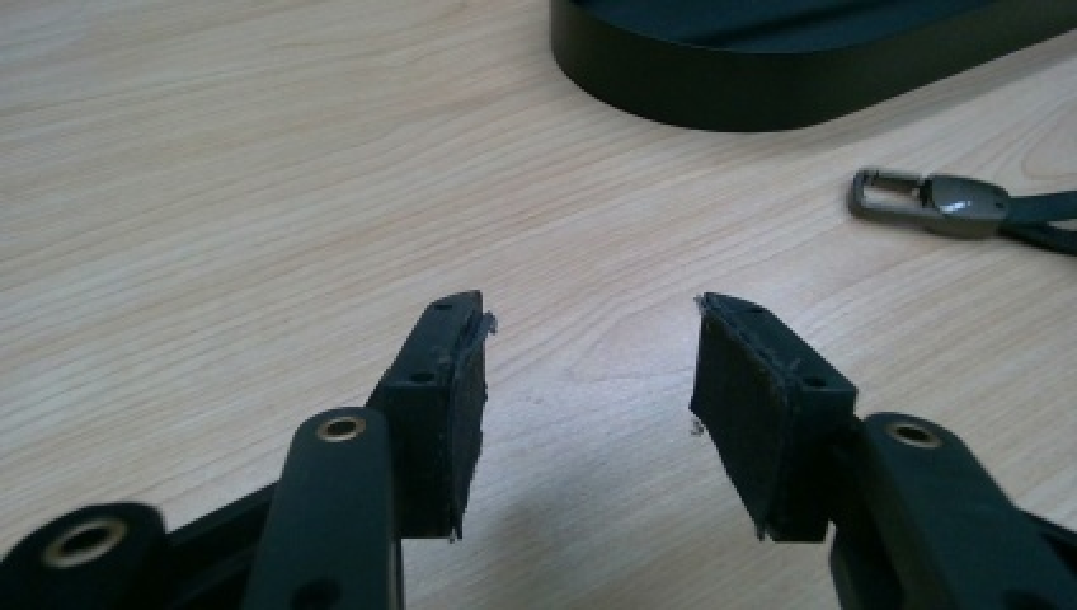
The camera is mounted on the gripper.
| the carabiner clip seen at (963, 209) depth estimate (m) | 0.163 |
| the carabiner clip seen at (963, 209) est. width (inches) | 0.7 |
